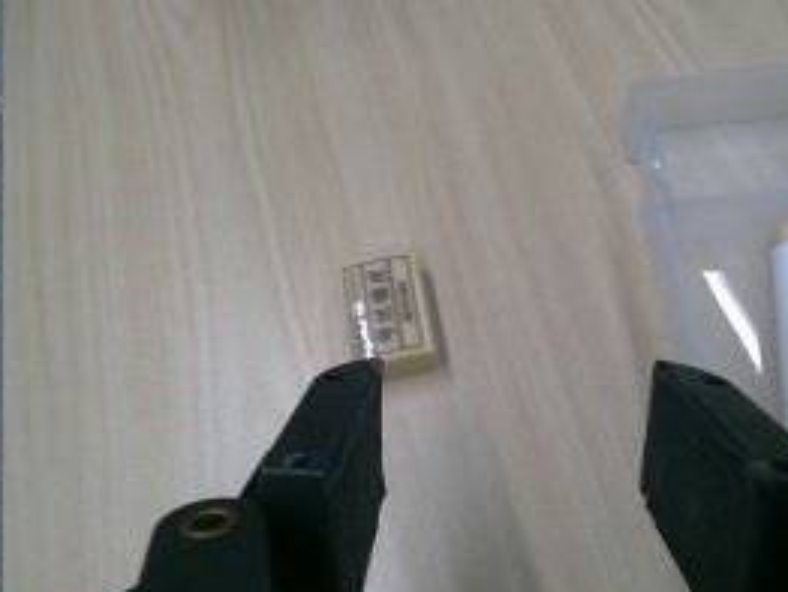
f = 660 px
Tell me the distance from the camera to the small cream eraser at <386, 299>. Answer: 16.9 cm
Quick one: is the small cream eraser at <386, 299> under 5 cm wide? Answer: Yes
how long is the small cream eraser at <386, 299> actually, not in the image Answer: 3.2 cm
